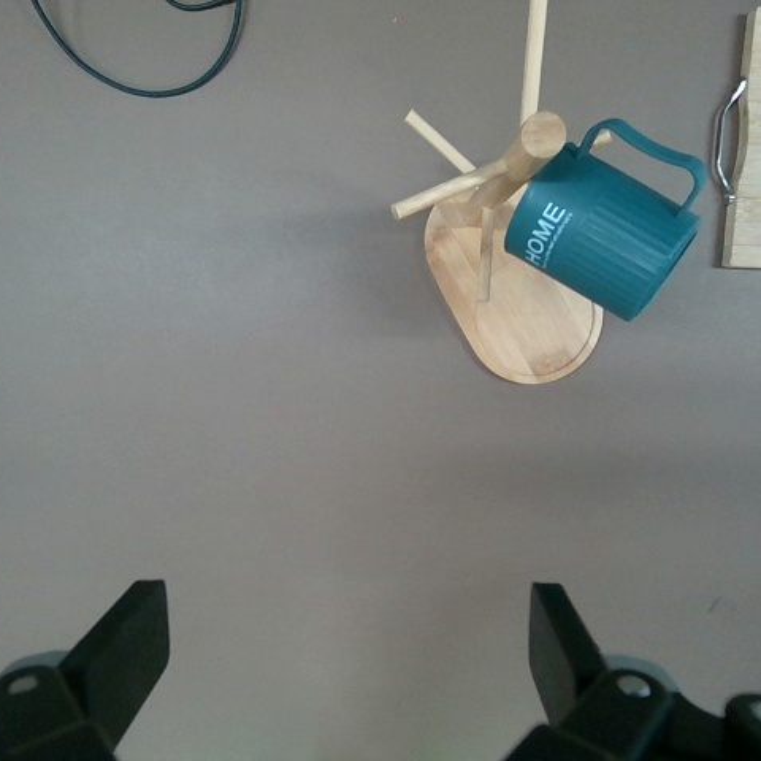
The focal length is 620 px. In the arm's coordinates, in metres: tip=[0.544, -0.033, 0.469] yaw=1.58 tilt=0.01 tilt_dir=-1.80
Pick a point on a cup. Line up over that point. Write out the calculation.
Cup: at (604, 238)
Where the gripper would land: (383, 408)
Error right in the image ≈ 0.141 m
Error up in the image ≈ 0.131 m
Image right, in the arm's axes = (cos(yaw), sin(yaw)) = (cos(1.58), sin(1.58)) = (-0.009, 1.000)
Image up, in the arm's axes = (-sin(yaw), cos(yaw)) = (-1.000, -0.009)
Move = error right × image right + error up × image up = 0.141 × (-0.009, 1.000) + 0.131 × (-1.000, -0.009) = (-0.132, 0.140) m
New position = tip + move = (0.544, -0.033) + (-0.132, 0.140) = (0.412, 0.107) m
Distance to move = √((-0.132)² + 0.140²) = 0.192 m
Lined up already (within 0.02 m)? 0.192 ≥ 0.02, so no
